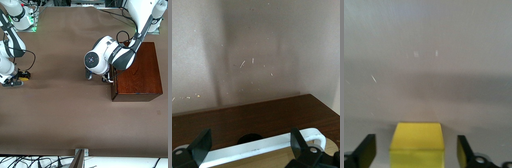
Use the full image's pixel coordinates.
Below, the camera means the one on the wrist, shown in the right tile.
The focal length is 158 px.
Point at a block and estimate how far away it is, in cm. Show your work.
Position in the image: (417, 156)
Opposite edges: (389, 151), (444, 151)
Span in the image = 444 − 389 = 55 px
Physical span ≈ 4.8 cm
Depth = focal length × physical span / span in the image = 158 × 4.8 / 55 = 13.8 cm
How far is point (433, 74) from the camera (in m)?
0.175
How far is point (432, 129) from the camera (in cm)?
17.2
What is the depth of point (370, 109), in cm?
18.6
